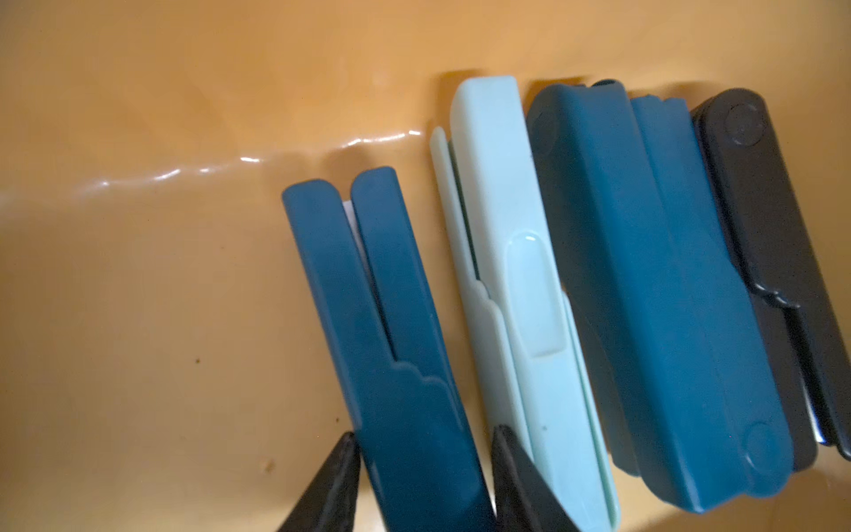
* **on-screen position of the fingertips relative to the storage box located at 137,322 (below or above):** below
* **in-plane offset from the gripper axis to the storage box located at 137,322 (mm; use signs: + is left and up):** 89, 34
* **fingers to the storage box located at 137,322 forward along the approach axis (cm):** 1.6
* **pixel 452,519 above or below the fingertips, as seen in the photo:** below
